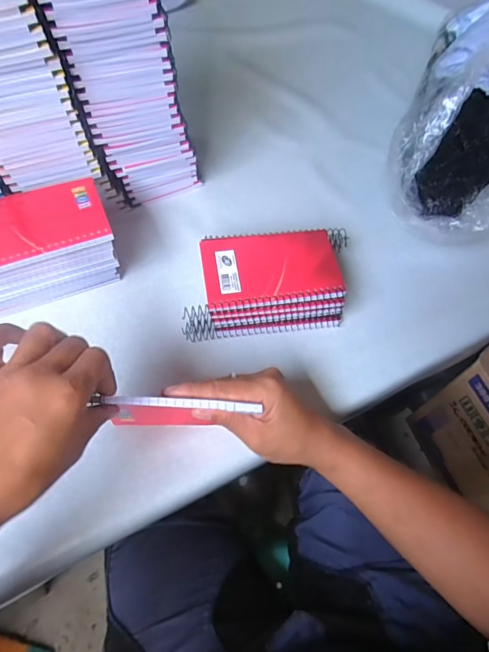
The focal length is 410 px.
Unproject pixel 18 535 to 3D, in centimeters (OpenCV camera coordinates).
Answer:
(-18.0, 16.7, 32.5)

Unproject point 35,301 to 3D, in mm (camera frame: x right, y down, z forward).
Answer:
(-213, -25, 417)

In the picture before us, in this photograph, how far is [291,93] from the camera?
62.8cm

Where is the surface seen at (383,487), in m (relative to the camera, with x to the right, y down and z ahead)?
(0.107, 0.124, 0.314)

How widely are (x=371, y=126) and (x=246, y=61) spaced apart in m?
0.253

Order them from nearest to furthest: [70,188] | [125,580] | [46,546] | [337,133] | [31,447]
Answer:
[31,447] < [46,546] < [70,188] < [125,580] < [337,133]

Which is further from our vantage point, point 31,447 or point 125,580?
point 125,580

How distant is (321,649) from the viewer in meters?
0.360

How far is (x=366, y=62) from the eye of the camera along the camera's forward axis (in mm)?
684

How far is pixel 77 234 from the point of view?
1.207ft

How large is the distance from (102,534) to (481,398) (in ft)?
1.632

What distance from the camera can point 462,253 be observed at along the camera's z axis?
1.501ft

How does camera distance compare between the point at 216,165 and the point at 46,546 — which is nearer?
the point at 46,546

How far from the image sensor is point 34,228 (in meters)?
0.370

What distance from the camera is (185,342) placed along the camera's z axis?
40.9cm

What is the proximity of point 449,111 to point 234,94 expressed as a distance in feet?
1.043

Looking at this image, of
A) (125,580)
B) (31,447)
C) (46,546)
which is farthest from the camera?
(125,580)

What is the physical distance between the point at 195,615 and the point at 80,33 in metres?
0.534

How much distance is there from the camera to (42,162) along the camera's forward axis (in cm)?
39.7

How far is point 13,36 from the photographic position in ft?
0.994

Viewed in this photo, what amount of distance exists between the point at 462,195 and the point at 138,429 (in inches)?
17.65

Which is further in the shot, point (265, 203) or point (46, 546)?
point (265, 203)

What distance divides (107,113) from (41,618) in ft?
3.577
